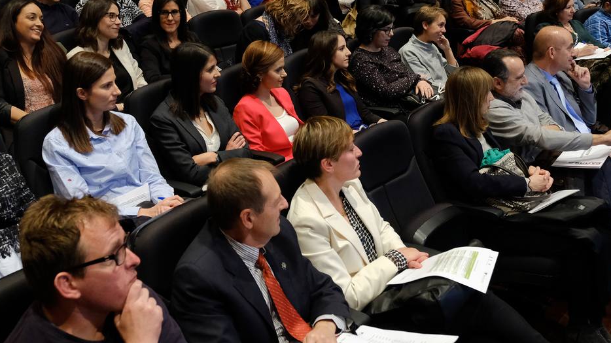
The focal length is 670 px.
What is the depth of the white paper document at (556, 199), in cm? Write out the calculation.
Endpoints: (528, 212), (576, 189)
Real span ≈ 19.9 cm
Apparent span = √((576 - 528)² + (212 - 189)²) = 53 px
Distance from the camera = focal length · real span / apparent span = 670 · 19.9 / 53 = 251.6 cm
